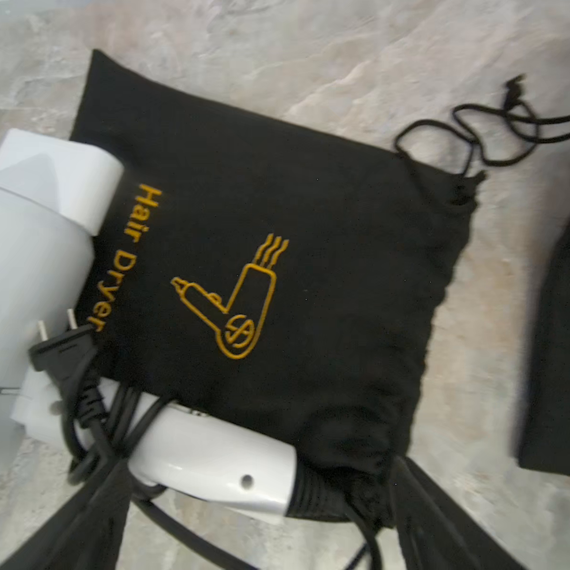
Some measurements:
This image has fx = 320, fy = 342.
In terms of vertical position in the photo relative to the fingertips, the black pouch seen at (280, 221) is further up.
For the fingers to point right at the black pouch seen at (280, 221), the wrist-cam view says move up.
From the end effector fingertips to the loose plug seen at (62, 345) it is 10.4 cm.
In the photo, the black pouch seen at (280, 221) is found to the right of the gripper.
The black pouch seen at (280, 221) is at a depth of 18.9 cm.
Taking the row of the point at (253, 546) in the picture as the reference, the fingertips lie above it.
